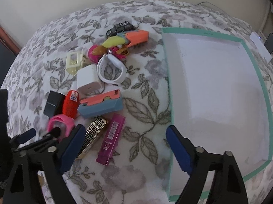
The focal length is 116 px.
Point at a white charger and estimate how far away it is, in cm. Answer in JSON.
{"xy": [88, 79], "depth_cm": 18.9}
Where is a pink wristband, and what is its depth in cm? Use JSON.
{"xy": [60, 121], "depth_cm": 15.9}
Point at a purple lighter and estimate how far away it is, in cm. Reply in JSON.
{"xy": [111, 139], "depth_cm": 15.4}
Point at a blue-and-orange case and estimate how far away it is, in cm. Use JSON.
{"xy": [102, 105], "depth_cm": 15.8}
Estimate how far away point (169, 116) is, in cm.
16.0
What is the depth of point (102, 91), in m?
0.203
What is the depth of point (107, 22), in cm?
30.4
